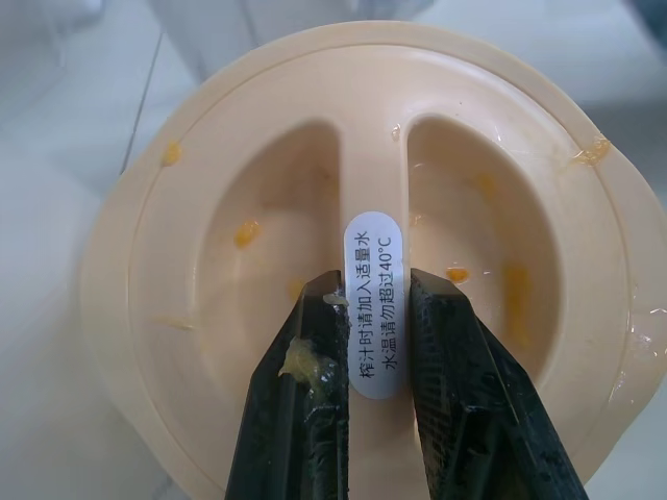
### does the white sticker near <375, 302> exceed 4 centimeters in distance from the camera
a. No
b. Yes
b

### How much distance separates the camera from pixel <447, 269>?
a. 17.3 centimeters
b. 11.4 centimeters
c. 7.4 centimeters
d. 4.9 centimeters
b

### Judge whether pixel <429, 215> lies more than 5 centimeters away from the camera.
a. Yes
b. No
a

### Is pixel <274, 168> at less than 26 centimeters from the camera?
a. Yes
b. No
a

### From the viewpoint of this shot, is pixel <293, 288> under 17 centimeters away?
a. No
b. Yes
b

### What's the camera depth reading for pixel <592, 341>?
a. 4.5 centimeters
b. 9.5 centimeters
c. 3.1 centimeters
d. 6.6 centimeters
b

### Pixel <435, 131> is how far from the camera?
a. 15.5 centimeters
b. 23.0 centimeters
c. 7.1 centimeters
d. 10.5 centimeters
d

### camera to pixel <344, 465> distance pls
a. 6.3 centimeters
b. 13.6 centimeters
a

